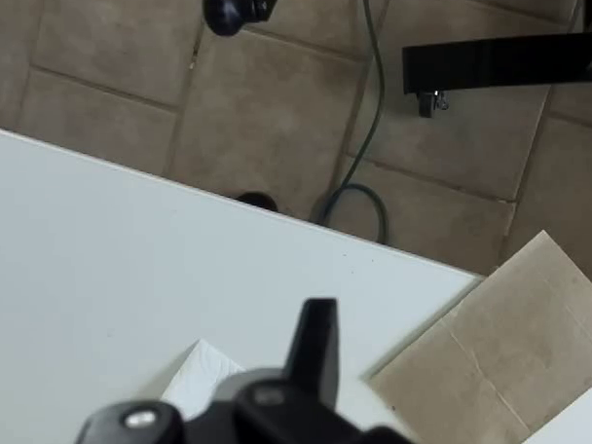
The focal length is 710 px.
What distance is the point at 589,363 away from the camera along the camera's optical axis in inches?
20.18

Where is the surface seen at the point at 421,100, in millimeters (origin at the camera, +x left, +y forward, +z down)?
(-235, 1325, -227)

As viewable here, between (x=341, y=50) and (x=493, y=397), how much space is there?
953mm

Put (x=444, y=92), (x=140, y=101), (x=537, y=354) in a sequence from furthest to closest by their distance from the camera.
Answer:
1. (x=140, y=101)
2. (x=444, y=92)
3. (x=537, y=354)

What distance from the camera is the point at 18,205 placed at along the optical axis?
582 millimetres

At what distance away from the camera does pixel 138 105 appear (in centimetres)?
148.3

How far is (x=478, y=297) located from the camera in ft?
1.731

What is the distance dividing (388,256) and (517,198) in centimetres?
88.4

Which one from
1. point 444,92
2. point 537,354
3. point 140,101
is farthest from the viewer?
point 140,101

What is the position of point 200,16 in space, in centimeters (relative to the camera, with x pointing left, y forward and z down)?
(18.1, 143.4, -39.8)

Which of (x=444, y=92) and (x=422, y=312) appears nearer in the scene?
(x=422, y=312)

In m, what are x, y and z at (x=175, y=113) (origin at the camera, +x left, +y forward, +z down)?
(0.232, 1.462, -0.213)

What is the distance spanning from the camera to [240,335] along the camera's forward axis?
55.1 centimetres

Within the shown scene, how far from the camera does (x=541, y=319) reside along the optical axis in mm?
520

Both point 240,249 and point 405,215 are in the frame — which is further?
point 405,215

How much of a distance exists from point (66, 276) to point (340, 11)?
0.935 meters

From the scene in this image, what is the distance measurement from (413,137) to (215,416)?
4.174 feet

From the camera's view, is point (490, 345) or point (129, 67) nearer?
point (490, 345)

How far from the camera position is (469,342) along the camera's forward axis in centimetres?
53.4

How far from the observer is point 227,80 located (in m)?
1.429

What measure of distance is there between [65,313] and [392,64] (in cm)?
93.1

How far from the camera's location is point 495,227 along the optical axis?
1.325 meters

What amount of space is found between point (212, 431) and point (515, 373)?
1.497 ft
